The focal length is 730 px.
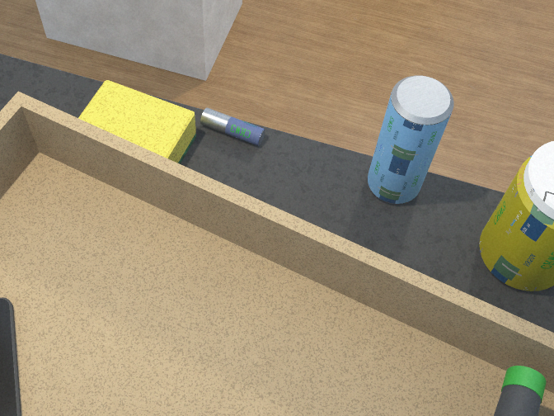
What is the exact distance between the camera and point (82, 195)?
2.296 ft

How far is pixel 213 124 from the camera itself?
0.739 m

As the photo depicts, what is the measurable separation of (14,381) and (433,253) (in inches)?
15.27

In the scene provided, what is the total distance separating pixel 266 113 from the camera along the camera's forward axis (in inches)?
76.46

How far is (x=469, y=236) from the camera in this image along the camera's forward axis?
27.64 inches

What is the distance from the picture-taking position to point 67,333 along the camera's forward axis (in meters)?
0.628

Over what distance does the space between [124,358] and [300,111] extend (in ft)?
4.592

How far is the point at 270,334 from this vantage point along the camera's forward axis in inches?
25.08

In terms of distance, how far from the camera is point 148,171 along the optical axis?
0.646 m

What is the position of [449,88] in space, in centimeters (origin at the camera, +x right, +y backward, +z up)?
(47.5, -201.9, 32.8)

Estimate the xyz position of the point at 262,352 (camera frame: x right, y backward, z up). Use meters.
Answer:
(-0.012, -0.628, -0.124)

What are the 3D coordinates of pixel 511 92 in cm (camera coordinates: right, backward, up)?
(64.5, -202.3, 31.6)

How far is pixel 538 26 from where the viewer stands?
7.085ft

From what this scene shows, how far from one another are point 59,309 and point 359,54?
157.9cm

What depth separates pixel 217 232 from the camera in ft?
2.228

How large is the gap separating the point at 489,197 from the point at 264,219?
0.246 meters
